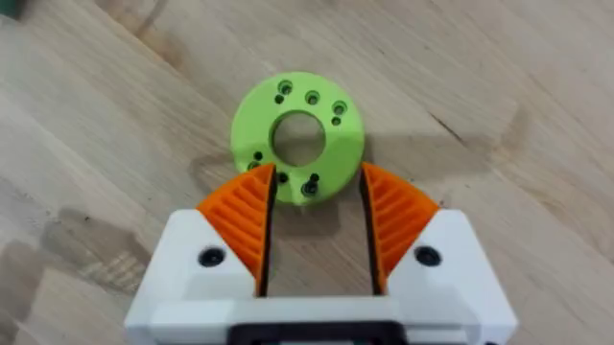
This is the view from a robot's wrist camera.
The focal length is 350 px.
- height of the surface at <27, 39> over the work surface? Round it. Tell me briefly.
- Relative to the work surface, the height of the surface at <27, 39> is 0 in.
